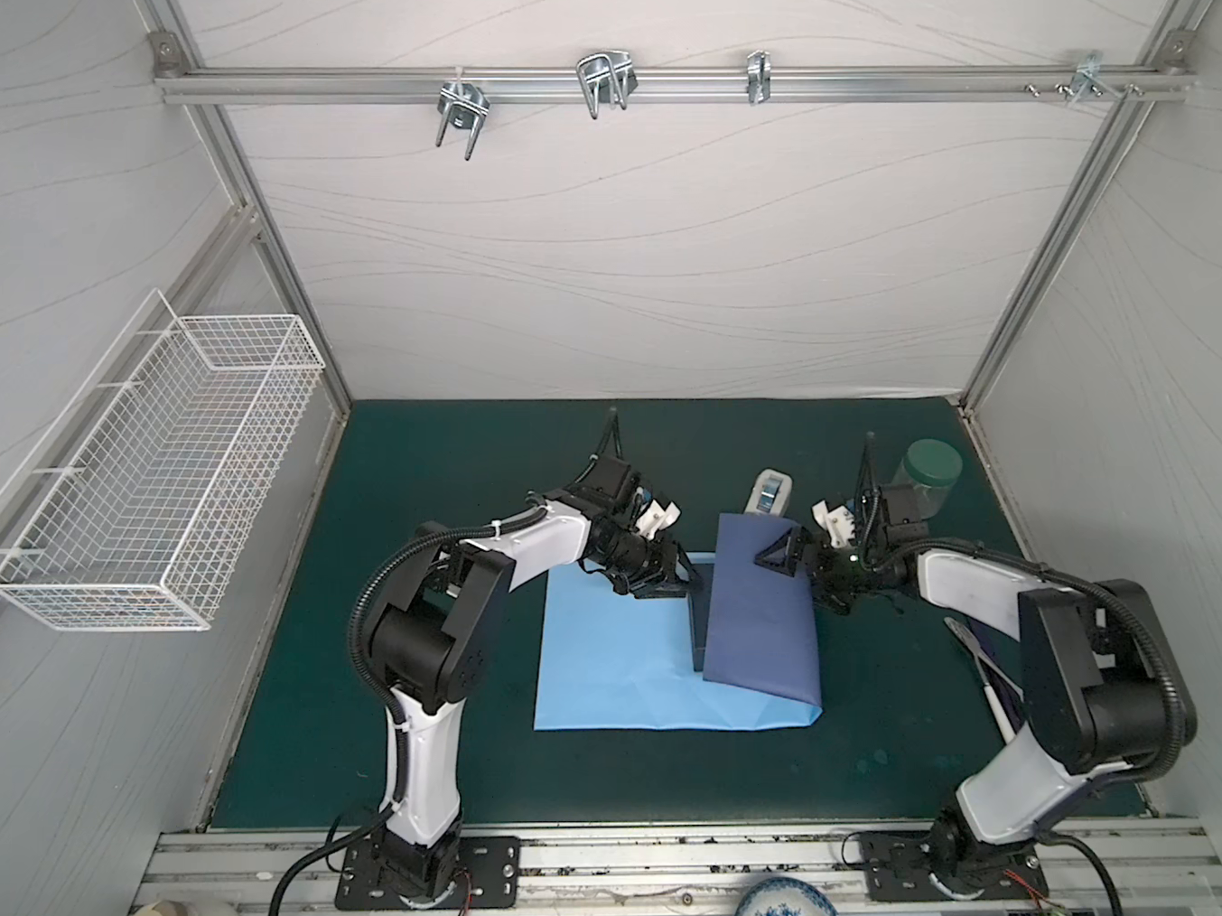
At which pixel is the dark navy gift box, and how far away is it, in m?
(699, 597), 0.913 m
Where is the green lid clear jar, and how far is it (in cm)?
(931, 467), 100.9 cm
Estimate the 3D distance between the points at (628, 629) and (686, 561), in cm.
14.1
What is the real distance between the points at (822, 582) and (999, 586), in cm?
28.4
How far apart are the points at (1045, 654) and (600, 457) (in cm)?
51.1
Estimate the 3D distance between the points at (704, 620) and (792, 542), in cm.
15.6
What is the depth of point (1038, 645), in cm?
50.9
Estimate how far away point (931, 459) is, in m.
1.022
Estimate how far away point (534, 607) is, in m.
0.971
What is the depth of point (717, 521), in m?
0.989
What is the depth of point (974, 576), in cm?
61.9
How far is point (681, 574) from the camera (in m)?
0.906
